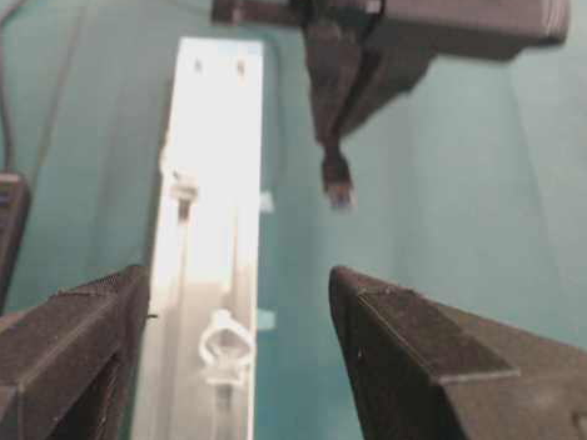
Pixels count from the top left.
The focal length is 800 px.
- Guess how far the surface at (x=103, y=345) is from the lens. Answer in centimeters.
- 12.5 cm from the camera.
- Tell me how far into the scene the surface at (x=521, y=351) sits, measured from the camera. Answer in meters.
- It's roughly 0.106 m from the lens.
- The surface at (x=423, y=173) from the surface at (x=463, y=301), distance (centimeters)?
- Approximately 10.7 cm.
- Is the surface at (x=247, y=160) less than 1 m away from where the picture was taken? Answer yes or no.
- Yes
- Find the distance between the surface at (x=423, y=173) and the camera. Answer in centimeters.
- It's 55.6 cm away.
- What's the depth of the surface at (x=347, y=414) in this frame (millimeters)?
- Roughly 433 mm from the viewpoint.
